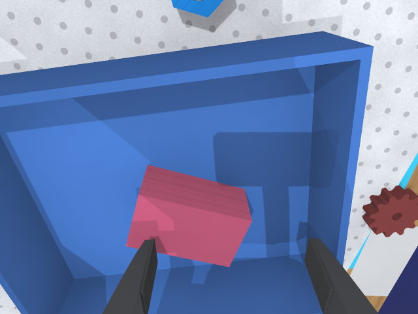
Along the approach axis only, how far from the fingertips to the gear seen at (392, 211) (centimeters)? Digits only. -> 3.2
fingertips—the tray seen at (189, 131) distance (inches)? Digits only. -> 2.6
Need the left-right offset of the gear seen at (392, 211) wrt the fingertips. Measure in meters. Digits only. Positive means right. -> 0.102
